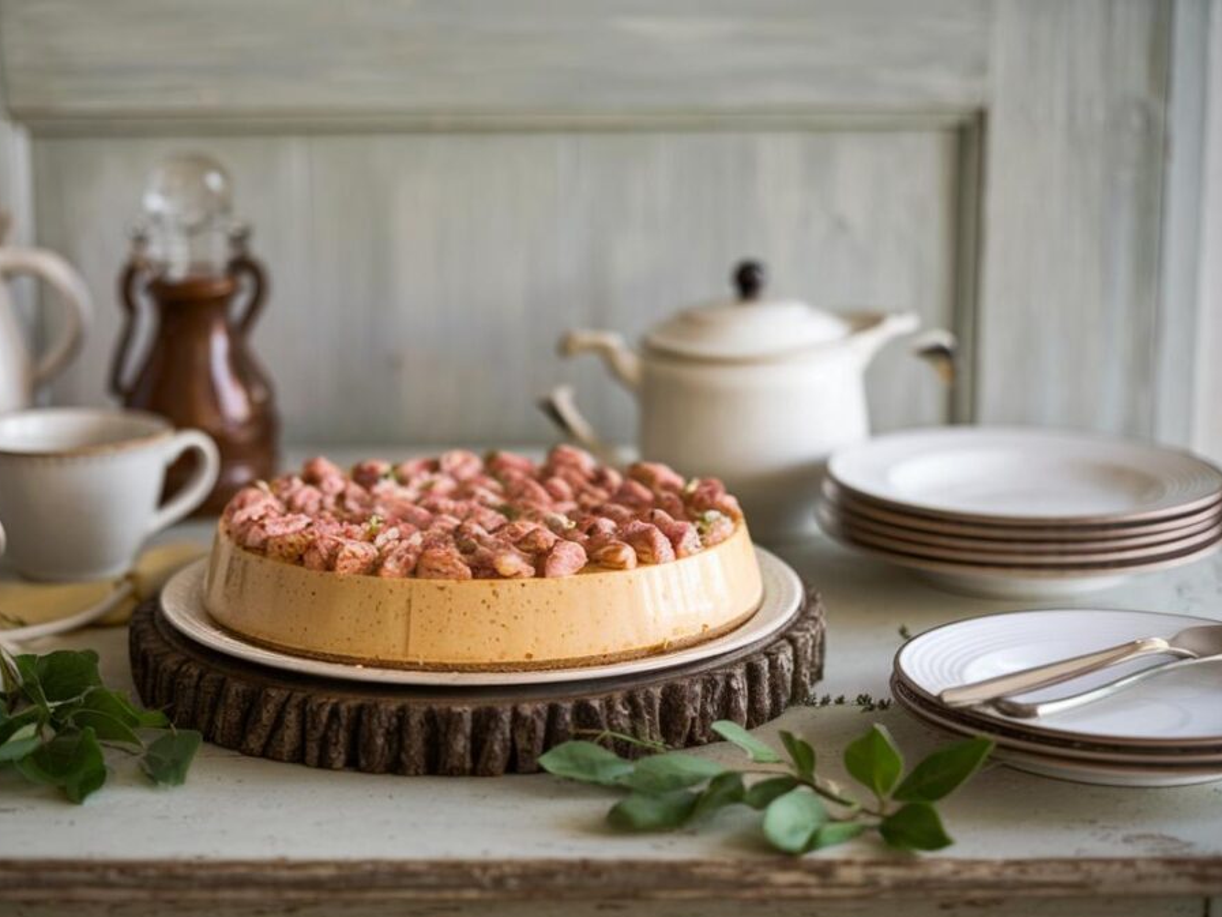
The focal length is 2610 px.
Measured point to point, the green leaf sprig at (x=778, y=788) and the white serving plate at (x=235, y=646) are 25.1 cm apart.
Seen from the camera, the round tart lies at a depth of 112.0 cm.
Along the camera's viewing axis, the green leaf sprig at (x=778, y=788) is 104.2 cm out.
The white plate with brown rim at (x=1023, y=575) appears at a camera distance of 129.0 cm.
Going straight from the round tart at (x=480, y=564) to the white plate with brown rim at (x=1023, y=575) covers 31.6 cm.
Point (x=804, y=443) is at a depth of 142.0 cm.
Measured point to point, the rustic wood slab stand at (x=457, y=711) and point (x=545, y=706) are 3.7 cm apart.
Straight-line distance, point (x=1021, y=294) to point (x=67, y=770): 77.6 cm.
